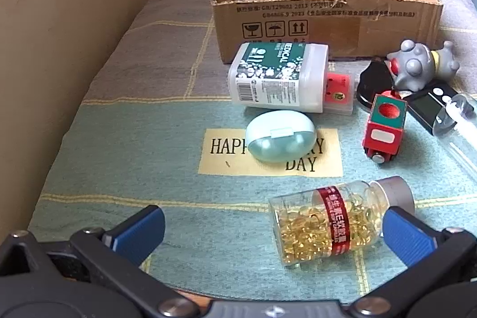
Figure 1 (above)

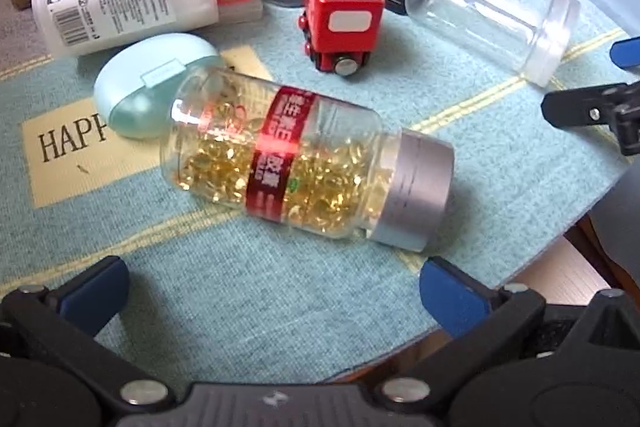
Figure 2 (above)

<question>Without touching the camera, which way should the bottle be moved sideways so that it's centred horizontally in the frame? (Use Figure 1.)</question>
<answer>left</answer>
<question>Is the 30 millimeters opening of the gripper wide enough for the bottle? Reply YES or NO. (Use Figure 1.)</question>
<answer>NO</answer>
